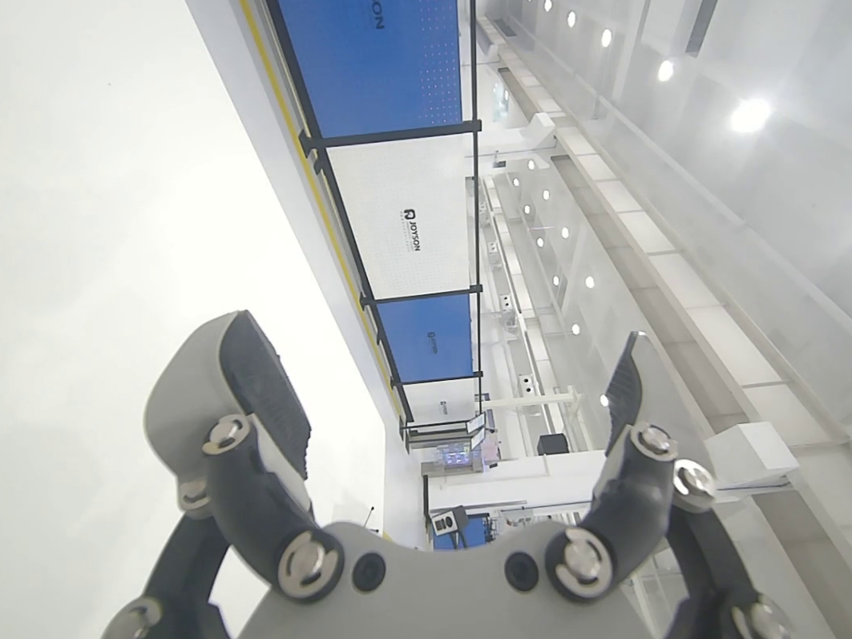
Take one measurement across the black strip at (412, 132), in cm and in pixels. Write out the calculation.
Physical size ≈ 106.6 cm
Edges: (310, 145), (481, 125)
Apparent size = √((481 − 310)² + (145 − 125)²) = 172 px
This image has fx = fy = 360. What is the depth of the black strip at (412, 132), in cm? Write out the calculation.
Depth = focal length × physical size ÷ apparent size = 360 × 106.6 ÷ 172 = 223.1 cm
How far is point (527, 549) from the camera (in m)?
0.06
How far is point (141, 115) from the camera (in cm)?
26.3
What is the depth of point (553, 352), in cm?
597.1
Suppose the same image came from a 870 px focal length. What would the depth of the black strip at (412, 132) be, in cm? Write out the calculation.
Depth = focal length × physical size ÷ apparent size = 870 × 106.6 ÷ 172 = 539.2 cm
